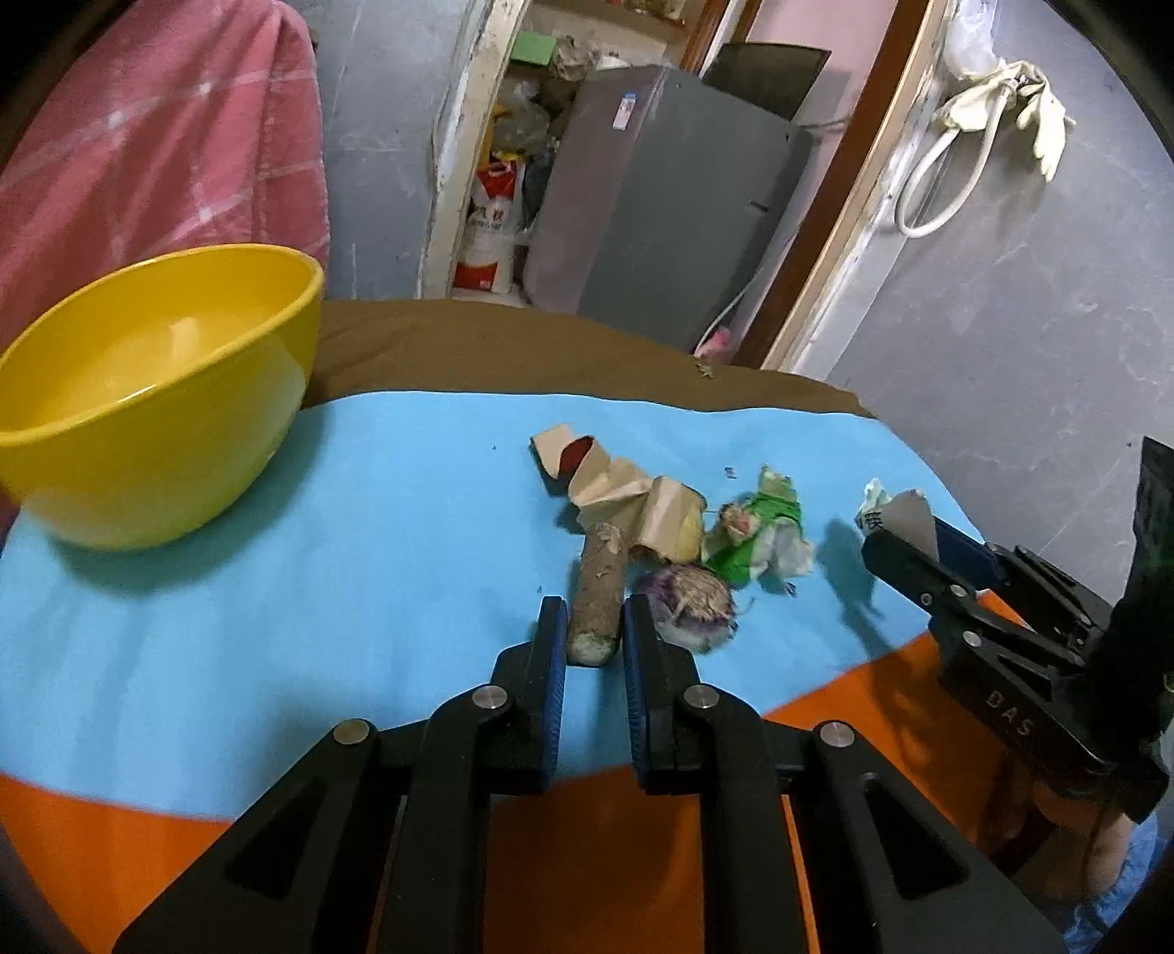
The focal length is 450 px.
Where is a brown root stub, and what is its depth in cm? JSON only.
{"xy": [599, 595], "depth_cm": 11.9}
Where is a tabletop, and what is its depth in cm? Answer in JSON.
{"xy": [331, 551], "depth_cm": 11.6}
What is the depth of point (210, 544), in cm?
10.2
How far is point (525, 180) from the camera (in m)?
1.25
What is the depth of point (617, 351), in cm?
23.2
